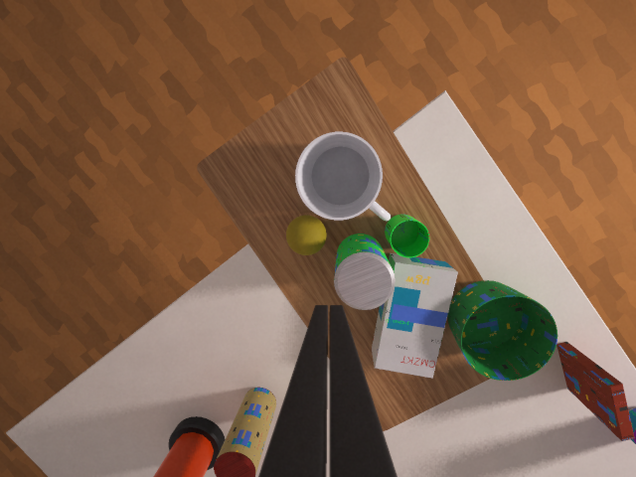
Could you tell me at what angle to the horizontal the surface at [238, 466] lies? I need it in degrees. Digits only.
0
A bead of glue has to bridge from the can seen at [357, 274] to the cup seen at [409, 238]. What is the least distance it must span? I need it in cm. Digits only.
1
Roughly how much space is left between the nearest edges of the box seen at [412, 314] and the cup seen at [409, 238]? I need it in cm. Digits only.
1
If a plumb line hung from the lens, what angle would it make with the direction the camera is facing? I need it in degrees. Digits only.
12
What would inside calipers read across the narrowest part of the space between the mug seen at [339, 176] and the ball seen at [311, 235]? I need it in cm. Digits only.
2
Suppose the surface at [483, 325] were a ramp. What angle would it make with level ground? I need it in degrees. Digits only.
0
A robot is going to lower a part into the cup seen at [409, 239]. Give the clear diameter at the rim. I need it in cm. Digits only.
5
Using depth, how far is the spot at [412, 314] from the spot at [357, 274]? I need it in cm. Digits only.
13
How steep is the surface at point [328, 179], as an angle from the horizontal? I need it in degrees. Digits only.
0
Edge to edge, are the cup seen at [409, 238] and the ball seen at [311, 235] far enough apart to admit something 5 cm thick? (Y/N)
Y
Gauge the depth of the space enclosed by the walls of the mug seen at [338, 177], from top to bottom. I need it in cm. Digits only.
12
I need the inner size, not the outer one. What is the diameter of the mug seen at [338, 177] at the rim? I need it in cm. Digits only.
8
